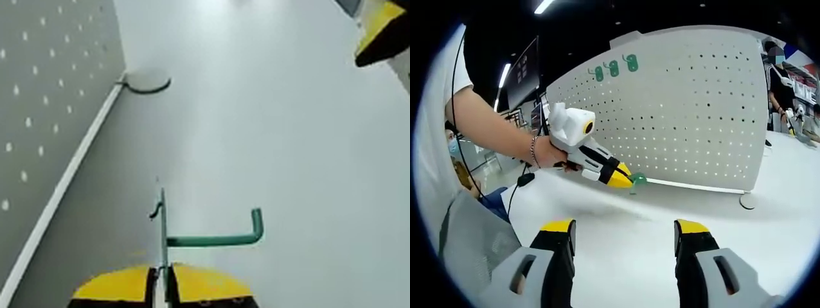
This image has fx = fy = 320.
Distance of the surface at (20, 107) from the lens in cm? No need to be exact.
18 cm

Distance of the white desk located at (305, 124) from the lens in cm? No need to be exact.
31 cm

Distance of the surface at (2, 202) from the lens in cm? No need to be exact.
17 cm

Distance of the surface at (118, 98) from the lens in cm? No need to be exact.
35 cm

Distance of the surface at (336, 125) from the lens in cm? No need to be exact.
30 cm

Distance of the surface at (46, 37) from the lens in cm? No need to be exact.
20 cm

